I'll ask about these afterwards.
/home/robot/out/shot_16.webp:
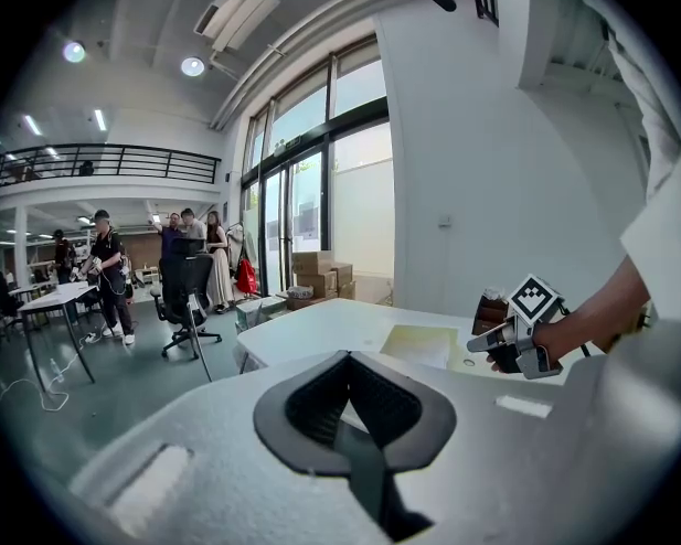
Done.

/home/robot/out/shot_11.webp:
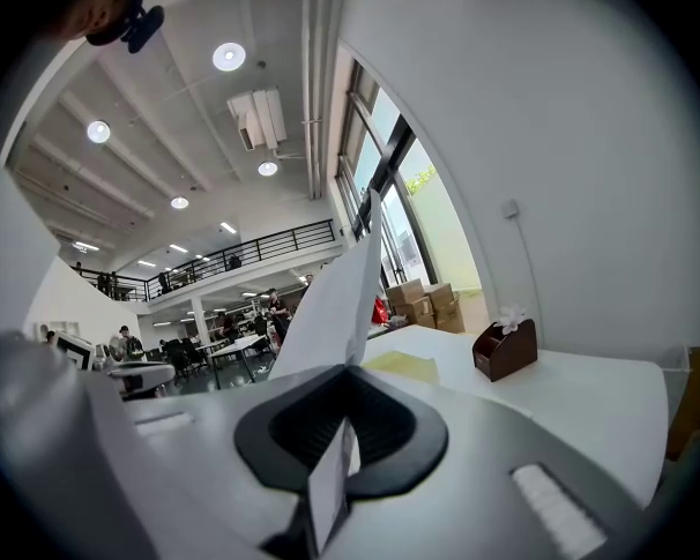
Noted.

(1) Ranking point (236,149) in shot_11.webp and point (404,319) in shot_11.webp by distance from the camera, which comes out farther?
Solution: point (236,149) in shot_11.webp
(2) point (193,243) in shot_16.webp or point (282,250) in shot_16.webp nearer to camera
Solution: point (193,243) in shot_16.webp
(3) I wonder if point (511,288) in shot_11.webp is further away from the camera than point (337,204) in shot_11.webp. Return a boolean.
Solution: False
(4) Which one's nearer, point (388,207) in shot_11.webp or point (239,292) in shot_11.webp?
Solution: point (388,207) in shot_11.webp
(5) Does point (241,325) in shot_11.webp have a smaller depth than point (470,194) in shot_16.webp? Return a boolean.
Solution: False
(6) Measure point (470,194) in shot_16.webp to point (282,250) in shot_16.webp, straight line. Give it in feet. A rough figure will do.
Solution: 8
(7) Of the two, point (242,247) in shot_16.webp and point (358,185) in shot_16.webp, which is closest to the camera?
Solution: point (358,185) in shot_16.webp
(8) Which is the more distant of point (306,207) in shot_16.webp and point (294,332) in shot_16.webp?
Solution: point (306,207) in shot_16.webp
